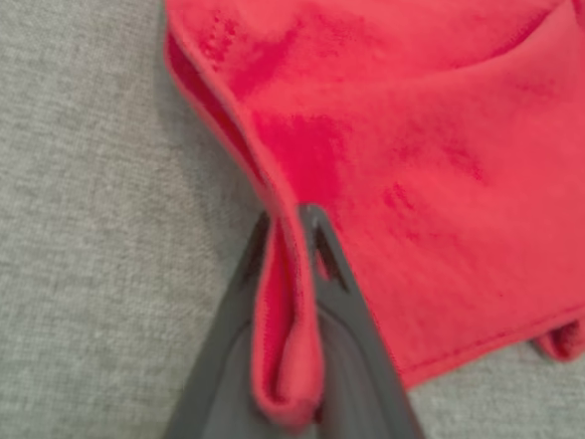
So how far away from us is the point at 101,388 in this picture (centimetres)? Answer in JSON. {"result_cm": 7.2}
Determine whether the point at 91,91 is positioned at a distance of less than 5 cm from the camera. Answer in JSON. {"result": false}
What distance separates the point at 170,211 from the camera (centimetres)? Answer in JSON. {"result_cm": 9.0}
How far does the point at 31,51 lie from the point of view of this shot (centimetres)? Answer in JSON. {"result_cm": 9.5}
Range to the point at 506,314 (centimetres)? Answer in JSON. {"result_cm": 10.5}
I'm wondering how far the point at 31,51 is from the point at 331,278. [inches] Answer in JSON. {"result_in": 3.0}
